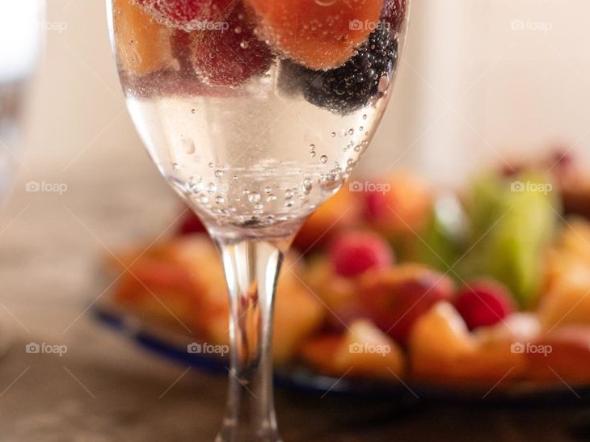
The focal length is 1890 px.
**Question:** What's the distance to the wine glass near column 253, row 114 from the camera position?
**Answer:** The image puts the wine glass near column 253, row 114 at a depth of 46.4cm.

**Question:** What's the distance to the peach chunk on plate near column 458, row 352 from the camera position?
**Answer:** The image puts the peach chunk on plate near column 458, row 352 at a depth of 57.2cm.

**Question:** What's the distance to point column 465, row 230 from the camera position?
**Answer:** The image puts point column 465, row 230 at a depth of 70.1cm.

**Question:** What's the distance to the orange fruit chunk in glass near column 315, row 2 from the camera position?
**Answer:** The image puts the orange fruit chunk in glass near column 315, row 2 at a depth of 45.9cm.

